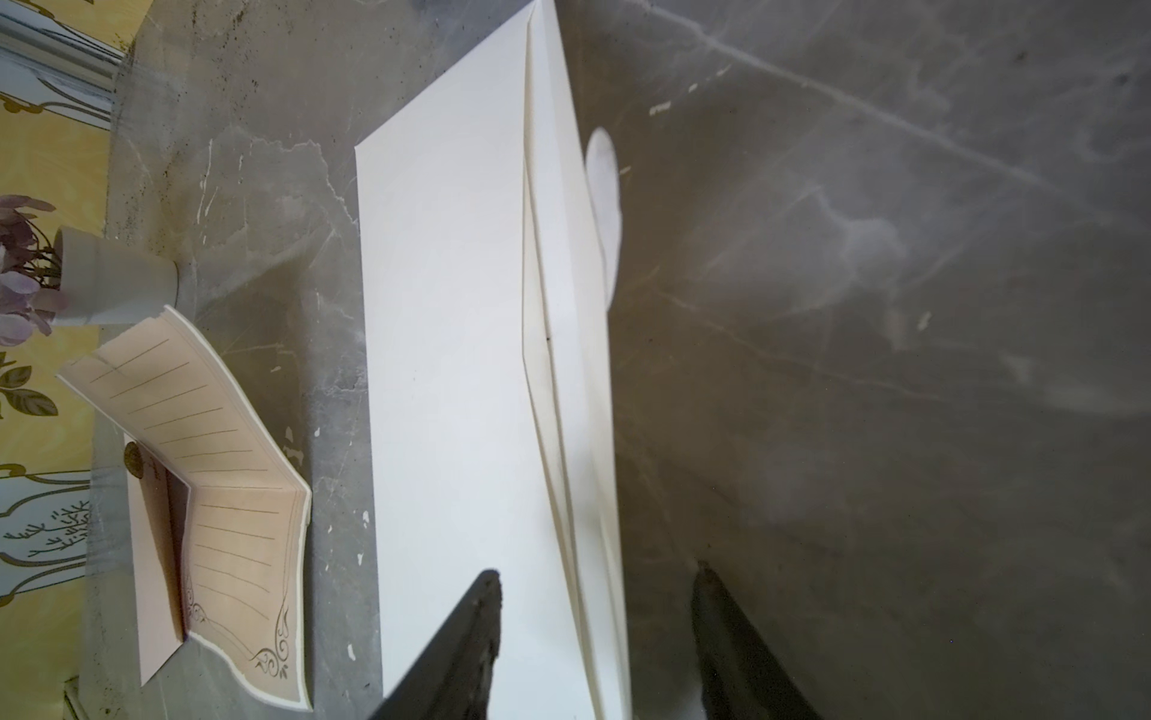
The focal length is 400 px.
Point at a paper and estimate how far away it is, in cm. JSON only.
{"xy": [157, 381], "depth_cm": 21.3}
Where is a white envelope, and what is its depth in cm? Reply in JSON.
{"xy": [485, 313], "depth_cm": 14.4}
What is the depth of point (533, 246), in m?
0.134
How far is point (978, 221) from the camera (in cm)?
7.7
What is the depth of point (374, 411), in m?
0.177
